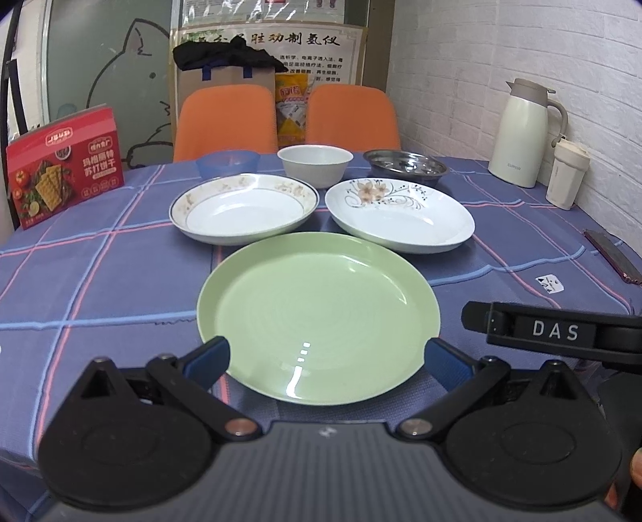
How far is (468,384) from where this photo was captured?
77 mm

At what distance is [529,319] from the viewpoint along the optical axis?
0.369 feet

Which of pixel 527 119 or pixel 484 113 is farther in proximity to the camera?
pixel 484 113

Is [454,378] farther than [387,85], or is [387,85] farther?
[387,85]

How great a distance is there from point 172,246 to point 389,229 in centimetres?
24.4

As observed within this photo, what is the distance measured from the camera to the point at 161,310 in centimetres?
21.3

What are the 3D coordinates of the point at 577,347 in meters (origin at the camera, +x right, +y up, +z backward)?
(0.102, -0.033, -0.089)

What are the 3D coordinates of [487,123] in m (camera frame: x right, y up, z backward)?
(0.483, 0.447, -0.756)

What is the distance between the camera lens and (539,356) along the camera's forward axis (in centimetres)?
19.6

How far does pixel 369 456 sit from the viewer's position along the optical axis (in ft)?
0.166

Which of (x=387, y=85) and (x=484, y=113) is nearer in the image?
(x=484, y=113)

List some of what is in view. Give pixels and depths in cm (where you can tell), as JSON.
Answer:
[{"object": "gold-rimmed white plate", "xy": [245, 207], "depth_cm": 36.3}, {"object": "green plate", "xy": [317, 309], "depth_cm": 23.1}, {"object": "steel bowl", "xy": [405, 165]}, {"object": "white bowl", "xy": [315, 163]}, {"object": "red cracker box", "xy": [64, 165]}, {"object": "flower-patterned white plate", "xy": [399, 215], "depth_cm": 37.3}]

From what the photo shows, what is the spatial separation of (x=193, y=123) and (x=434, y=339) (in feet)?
3.340

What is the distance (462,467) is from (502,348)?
19.7 centimetres

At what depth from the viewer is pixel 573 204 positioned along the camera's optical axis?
1.721 feet

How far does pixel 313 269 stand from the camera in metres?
0.270

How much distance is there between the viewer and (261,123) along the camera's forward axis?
88.1 cm

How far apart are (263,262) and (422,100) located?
1139 mm
